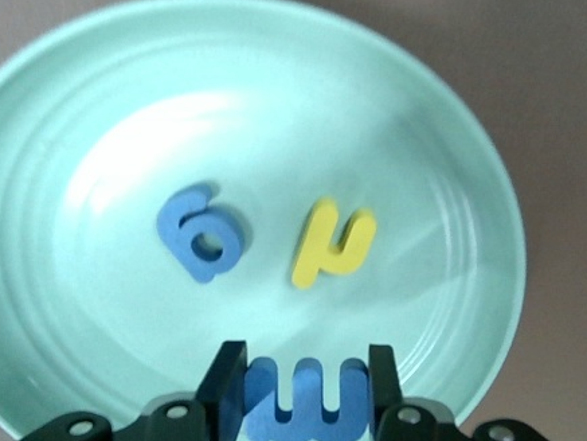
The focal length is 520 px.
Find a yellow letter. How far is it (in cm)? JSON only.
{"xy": [317, 256], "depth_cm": 18.5}
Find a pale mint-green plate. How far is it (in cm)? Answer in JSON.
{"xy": [270, 101], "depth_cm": 17.4}
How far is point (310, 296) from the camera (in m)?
0.201
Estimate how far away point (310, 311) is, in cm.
20.3
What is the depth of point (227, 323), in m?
0.203
